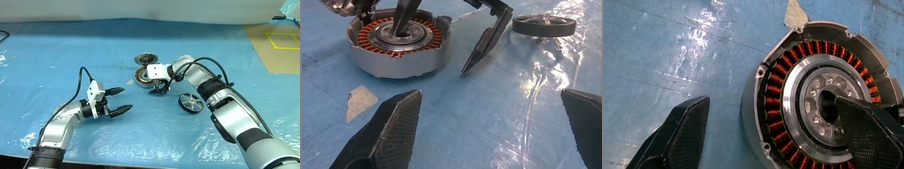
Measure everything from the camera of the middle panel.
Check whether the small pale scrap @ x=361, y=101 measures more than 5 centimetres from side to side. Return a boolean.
False

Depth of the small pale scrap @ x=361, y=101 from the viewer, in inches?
6.6 inches

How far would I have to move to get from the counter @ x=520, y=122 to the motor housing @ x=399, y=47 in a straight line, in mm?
122 millimetres

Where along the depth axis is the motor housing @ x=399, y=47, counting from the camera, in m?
0.178 metres

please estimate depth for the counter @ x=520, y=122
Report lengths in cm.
16.8 centimetres

